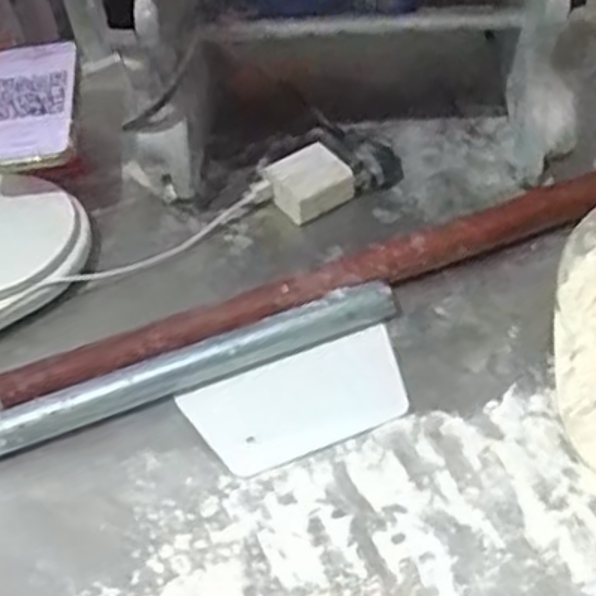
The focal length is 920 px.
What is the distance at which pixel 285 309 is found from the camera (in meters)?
0.635

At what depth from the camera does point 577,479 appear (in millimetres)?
556

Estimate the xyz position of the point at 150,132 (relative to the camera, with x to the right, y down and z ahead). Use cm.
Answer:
(-11.2, -12.6, 70.5)

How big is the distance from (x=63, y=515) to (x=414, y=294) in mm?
281

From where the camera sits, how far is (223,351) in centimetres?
62.3

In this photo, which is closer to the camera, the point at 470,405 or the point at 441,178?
the point at 470,405

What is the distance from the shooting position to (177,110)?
2.279 feet

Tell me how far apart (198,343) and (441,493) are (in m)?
0.187

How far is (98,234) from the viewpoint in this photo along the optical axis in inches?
29.16

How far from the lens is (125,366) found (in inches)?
24.20

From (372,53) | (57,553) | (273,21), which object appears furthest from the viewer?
(372,53)

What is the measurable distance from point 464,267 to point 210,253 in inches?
7.55

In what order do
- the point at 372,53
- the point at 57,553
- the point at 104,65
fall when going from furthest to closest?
the point at 104,65 → the point at 372,53 → the point at 57,553

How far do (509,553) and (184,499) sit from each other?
0.643 feet

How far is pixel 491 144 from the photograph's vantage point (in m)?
0.774

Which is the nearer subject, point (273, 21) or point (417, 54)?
point (273, 21)

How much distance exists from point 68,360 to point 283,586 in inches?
8.32

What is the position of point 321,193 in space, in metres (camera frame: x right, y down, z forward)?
(0.018, -0.081, 0.719)

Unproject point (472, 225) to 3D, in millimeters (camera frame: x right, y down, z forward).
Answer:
(127, -53, 673)

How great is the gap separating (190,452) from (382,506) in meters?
0.125

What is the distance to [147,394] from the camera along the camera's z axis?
0.611 meters

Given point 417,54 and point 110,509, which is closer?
point 110,509

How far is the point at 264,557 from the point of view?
53.6 centimetres
